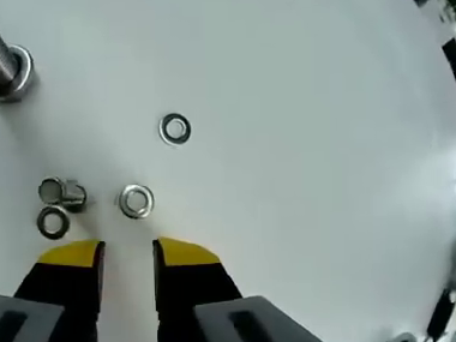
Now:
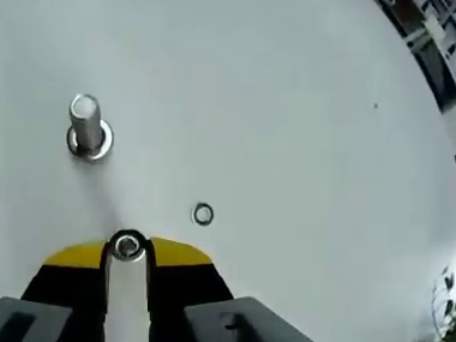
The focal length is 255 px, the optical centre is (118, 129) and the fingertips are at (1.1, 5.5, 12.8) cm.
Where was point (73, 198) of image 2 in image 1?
[7, 148]
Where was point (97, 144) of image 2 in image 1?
[14, 72]
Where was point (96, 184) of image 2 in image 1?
[29, 120]
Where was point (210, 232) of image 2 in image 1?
[190, 151]
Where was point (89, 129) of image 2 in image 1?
out of view
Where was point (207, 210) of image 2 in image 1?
[180, 122]
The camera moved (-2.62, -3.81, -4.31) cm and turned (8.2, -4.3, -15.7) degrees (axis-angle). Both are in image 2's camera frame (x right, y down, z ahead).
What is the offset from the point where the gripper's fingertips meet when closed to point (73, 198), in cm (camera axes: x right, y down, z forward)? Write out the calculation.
In image 1: (7, 148)
Lens distortion: too large to triangulate
Depth by eye ≈ 19.2 cm
Right of the camera ≈ -3.5 cm
Down from the camera ≈ 5.4 cm
Offset = (right, down, depth) − fingertips = (-3.5, 5.4, 19.2) − (1.1, 5.5, 12.8) = (-4.6, -0.1, 6.4) cm
Would closing now pinch that exact spot? no
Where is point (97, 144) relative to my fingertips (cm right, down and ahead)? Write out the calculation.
In image 1: (14, 72)
Lens distortion: too large to triangulate
Depth by eye ≈ 19.1 cm
Right of the camera = (x − centre x) × depth / focal length = (97 − 118) × 19.1 / 255 = -1.6 cm
Down from the camera = (y − centre y) × depth / focal length = (144 − 129) × 19.1 / 255 = 1.1 cm
Offset = (right, down, depth) − fingertips = (-1.6, 1.1, 19.1) − (1.1, 5.5, 12.8) = (-2.7, -4.4, 6.3) cm
Would closing now pinch that exact spot? no
